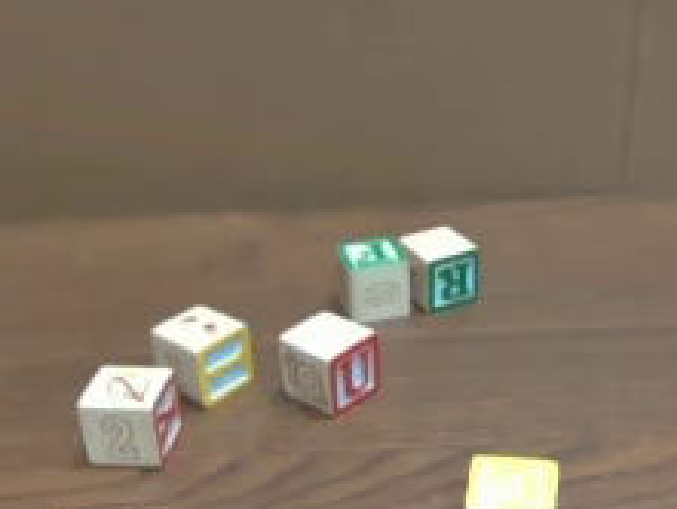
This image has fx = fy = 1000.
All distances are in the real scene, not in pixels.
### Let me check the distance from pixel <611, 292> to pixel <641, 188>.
Around 0.141 m

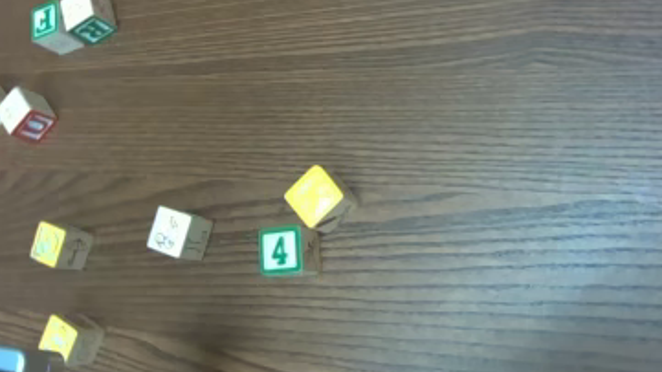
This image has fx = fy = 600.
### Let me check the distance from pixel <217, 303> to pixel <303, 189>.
Around 0.112 m

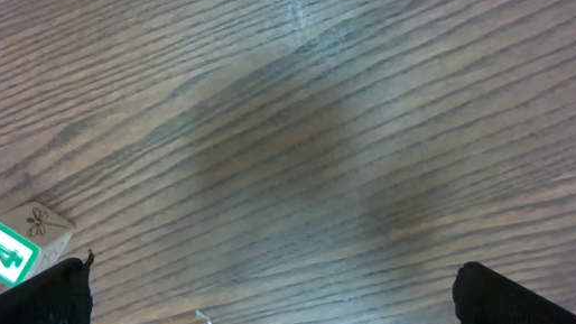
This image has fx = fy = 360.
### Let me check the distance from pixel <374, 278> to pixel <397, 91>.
Around 0.109 m

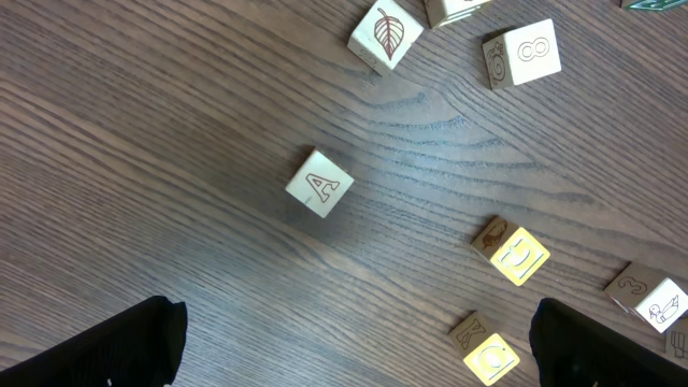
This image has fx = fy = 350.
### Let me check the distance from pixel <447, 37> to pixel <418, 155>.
Around 0.078 m

